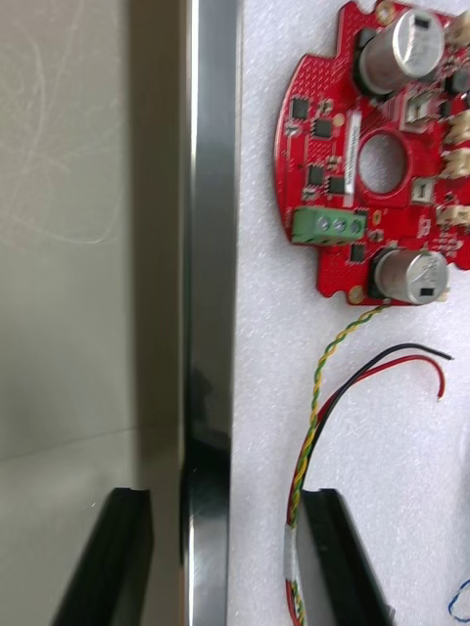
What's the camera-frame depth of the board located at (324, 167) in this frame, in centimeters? 12.3 cm
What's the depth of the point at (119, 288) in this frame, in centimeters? 10.4 cm
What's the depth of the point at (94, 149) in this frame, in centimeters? 9.5 cm
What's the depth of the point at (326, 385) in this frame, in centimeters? 14.4 cm
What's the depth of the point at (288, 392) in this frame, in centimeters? 13.6 cm
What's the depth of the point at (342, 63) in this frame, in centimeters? 12.0 cm
